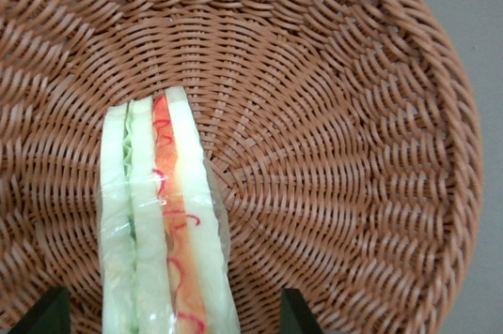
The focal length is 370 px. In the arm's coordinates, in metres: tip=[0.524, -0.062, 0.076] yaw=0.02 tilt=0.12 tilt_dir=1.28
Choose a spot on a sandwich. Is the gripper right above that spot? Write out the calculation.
Sandwich: at (164, 250)
Going straight down, the gripper lands at: (177, 295)
Error right in the picture ≈ -0.003 m
Error up in the picture ≈ 0.027 m
Picture right, in the arm's axes = (cos(yaw), sin(yaw)) = (cos(0.02), sin(0.02)) = (1.000, 0.020)
Picture up, in the arm's axes = (-sin(yaw), cos(yaw)) = (-0.020, 1.000)
Move = error right * picture right + error up * picture up = -0.003 * (1.000, 0.020) + 0.027 * (-0.020, 1.000) = (-0.004, 0.027) m
Target = tip + move = (0.524, -0.062) + (-0.004, 0.027) = (0.520, -0.035) m
Length of the move = sqrt((-0.004)^2 + 0.027^2) = 0.027 m
Lined up (within 0.02 m)? 0.027 >= 0.02, so no
